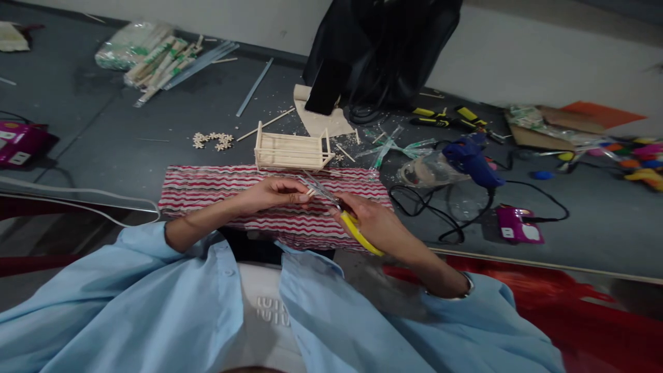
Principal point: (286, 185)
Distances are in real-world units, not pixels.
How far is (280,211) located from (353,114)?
38.6cm

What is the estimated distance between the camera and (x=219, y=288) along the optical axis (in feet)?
0.59

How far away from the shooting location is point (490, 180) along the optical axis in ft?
0.83

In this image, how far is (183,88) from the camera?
1.307 ft

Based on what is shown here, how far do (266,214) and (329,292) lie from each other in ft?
0.57

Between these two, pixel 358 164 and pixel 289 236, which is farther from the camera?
pixel 358 164

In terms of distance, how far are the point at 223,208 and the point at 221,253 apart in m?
0.09

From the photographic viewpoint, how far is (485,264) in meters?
0.63

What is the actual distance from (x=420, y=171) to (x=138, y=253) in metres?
0.52

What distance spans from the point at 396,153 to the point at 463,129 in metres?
0.29

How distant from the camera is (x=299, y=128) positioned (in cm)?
40.1

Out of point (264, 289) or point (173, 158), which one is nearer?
point (264, 289)

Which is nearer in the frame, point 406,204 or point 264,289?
point 264,289

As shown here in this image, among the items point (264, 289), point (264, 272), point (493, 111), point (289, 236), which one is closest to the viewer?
point (264, 289)

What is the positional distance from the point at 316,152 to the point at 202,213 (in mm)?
258

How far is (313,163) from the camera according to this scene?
0.32m

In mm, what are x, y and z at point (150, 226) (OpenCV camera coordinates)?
(-216, 86, 260)

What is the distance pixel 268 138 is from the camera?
33.3cm

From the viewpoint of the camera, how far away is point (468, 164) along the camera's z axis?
0.27 meters

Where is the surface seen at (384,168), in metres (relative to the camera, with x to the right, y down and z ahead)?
(0.235, -0.053, 0.394)

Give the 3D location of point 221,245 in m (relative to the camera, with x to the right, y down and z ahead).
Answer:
(-0.112, 0.137, 0.283)

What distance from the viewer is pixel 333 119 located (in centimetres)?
41.8

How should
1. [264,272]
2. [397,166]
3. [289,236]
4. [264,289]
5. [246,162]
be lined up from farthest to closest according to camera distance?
[397,166] > [246,162] > [289,236] > [264,272] > [264,289]
